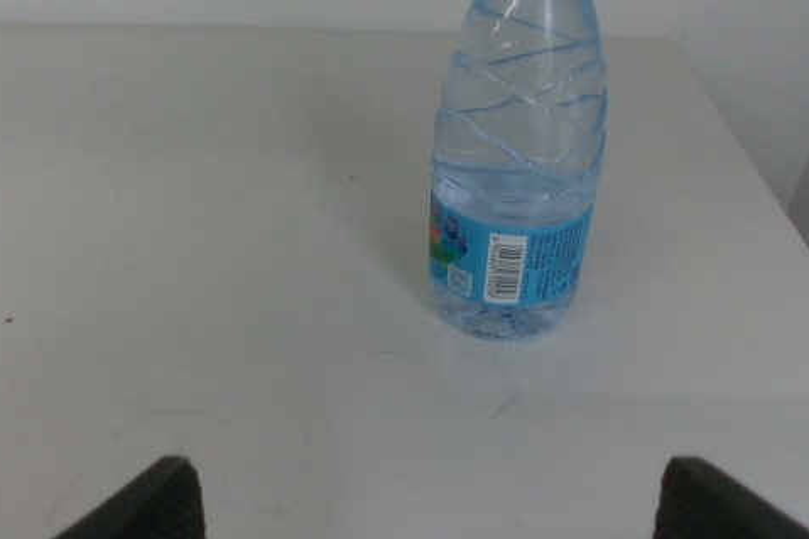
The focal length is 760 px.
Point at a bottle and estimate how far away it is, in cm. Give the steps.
Location: (519, 117)
Edge pixels: (432, 165), (597, 172)
Size in pixels = √((597 − 432)² + (172 − 165)²) = 165 px
Actual size ≈ 5.9 cm
Distance from the camera = focal length × actual size / size in pixels = 760 × 5.9 / 165 = 27.2 cm
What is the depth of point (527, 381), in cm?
30.3
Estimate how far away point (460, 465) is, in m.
0.271
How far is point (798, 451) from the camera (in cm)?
27.7
